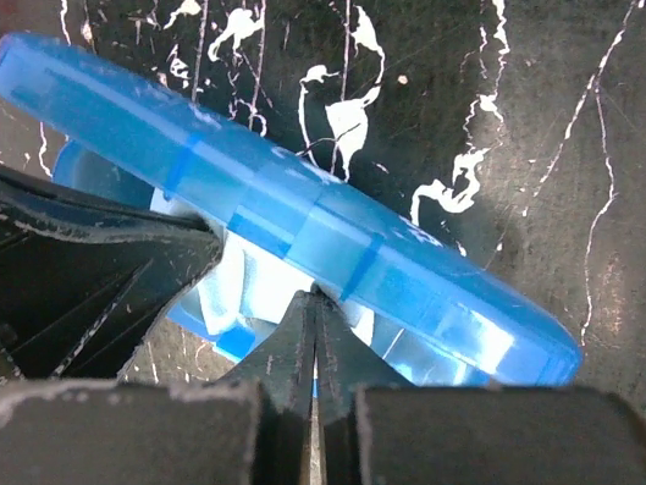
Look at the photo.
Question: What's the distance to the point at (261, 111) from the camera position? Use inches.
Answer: 6.5 in.

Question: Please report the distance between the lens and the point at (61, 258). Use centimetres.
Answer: About 11.2 cm.

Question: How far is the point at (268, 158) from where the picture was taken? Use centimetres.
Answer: The depth is 12.8 cm.

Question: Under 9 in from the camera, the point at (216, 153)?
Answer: Yes.

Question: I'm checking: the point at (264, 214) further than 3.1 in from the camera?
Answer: Yes.

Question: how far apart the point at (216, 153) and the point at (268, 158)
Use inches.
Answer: Best guess: 0.6 in.

